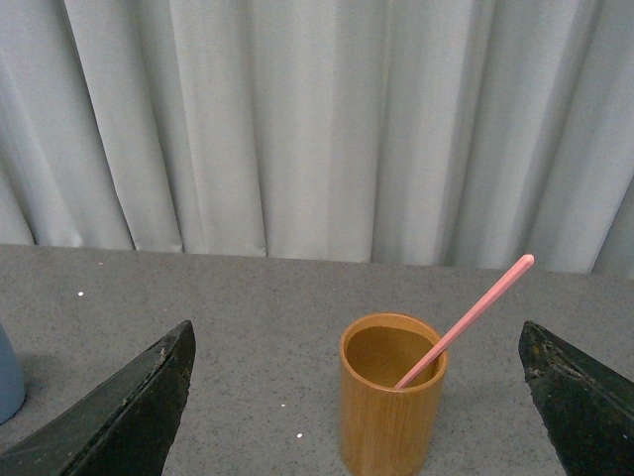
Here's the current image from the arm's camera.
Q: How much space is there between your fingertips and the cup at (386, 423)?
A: 22.9 centimetres
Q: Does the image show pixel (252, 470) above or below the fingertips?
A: below
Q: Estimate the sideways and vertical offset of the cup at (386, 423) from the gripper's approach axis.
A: 4.4 centimetres to the right, then 19.6 centimetres down
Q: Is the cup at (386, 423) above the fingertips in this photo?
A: no
